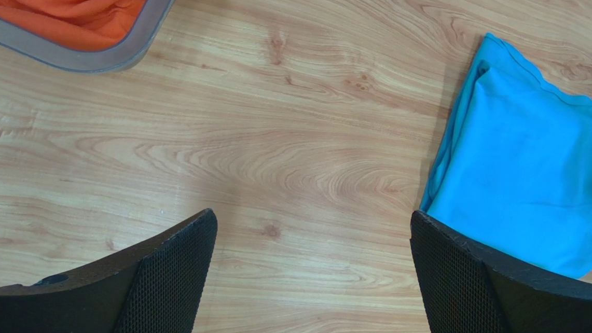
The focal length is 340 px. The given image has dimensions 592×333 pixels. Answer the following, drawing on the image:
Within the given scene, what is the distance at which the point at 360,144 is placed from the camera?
333mm

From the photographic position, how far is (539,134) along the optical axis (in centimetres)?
36.5

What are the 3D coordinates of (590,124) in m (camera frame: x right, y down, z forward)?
(0.347, -0.049, 0.375)

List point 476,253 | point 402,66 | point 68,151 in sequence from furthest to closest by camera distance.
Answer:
point 402,66 > point 68,151 > point 476,253

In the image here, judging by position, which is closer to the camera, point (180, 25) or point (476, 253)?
point (476, 253)

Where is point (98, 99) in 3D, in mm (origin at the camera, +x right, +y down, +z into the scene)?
(-159, -54, 282)

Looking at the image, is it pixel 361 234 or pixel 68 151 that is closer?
pixel 68 151

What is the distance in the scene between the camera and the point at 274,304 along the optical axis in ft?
0.993

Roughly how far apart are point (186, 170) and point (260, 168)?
0.064 metres

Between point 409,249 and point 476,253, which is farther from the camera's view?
point 409,249

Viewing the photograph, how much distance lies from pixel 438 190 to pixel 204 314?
0.253 meters

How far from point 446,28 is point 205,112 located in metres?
0.277

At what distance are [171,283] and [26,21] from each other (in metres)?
0.225

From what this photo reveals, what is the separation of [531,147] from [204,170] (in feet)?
1.157

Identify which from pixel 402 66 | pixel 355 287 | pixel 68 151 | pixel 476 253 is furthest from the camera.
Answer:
pixel 402 66

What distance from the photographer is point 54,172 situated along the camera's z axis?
271mm

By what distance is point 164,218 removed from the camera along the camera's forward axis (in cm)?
28.7

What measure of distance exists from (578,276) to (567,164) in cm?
13.2

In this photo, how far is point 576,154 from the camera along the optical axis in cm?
37.2

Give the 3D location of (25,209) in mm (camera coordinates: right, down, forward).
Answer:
(-206, 33, 265)

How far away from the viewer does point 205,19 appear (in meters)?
0.306

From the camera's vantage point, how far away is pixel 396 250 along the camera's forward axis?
33.5cm

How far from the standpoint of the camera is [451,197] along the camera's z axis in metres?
0.345
